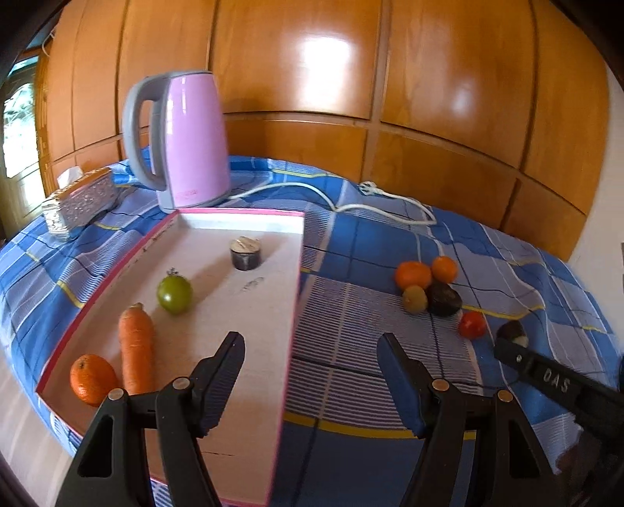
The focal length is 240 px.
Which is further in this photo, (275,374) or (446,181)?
(446,181)

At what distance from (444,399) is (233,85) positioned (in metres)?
0.625

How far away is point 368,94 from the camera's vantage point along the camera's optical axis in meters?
0.386

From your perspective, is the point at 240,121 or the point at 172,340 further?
the point at 240,121

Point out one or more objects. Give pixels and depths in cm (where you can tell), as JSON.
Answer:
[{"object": "tray", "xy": [290, 335]}, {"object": "blue checked cloth", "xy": [350, 366], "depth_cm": 17.1}]

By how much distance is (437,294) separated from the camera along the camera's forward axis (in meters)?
0.227

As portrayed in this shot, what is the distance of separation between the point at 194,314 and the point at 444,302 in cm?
24.3

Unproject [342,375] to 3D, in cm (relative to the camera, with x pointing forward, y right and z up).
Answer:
(16.5, 2.4, -7.7)

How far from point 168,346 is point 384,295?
0.704 ft

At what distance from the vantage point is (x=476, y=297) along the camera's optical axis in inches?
10.19

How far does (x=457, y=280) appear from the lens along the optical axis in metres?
0.286

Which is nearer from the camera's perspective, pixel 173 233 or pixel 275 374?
pixel 275 374

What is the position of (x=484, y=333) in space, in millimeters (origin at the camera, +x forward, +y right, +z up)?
(190, 178, -63)

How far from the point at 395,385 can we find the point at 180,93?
0.417 meters

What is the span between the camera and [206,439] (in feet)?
0.366

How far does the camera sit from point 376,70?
0.351m

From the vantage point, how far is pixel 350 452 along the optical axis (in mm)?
118

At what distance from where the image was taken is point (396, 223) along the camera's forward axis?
1.180ft
